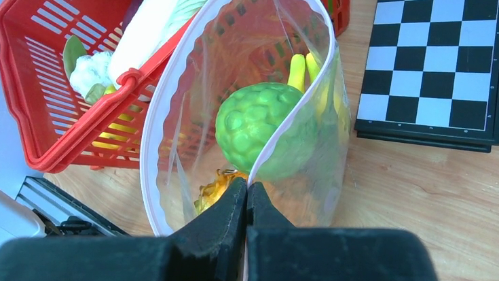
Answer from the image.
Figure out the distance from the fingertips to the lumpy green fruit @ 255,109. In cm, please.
It's 6 cm.
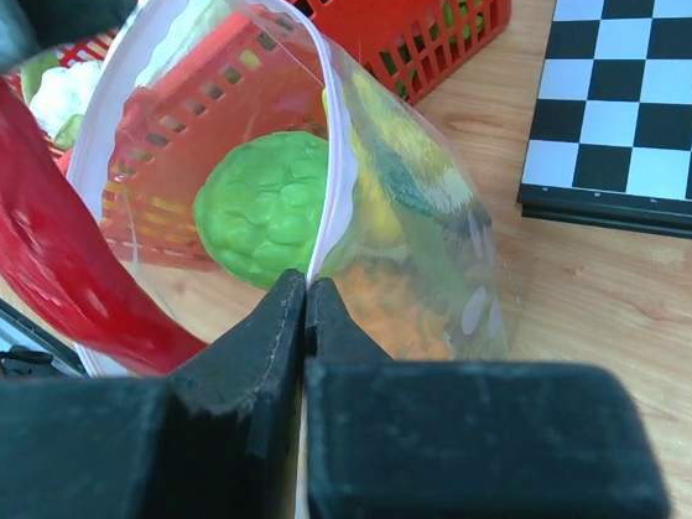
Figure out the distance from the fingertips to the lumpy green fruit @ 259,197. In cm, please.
It's 9 cm.
